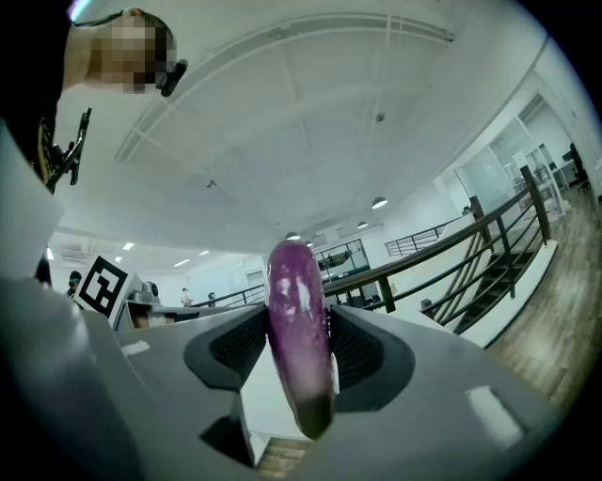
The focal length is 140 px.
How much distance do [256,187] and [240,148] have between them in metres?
1.20

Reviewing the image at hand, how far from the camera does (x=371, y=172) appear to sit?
4.46 meters

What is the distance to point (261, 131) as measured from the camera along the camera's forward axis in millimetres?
2320

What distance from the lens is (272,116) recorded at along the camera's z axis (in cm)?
210.8

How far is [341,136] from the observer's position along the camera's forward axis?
297.6 cm

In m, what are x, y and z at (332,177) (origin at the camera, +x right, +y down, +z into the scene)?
(1.013, -1.993, 4.269)

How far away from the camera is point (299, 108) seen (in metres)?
2.13

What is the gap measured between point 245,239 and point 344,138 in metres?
3.99

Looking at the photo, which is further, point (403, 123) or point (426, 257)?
point (403, 123)

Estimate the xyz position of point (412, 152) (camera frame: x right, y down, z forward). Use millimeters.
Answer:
(3508, -2730, 3366)

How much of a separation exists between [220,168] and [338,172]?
130.27 inches

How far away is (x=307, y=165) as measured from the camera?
3.55 m

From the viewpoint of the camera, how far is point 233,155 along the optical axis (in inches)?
98.20

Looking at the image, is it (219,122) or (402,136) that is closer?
(219,122)

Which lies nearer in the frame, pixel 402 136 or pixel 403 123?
pixel 403 123

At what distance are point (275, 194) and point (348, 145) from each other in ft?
8.21

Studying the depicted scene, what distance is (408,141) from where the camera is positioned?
3.19m

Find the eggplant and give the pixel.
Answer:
(300, 329)
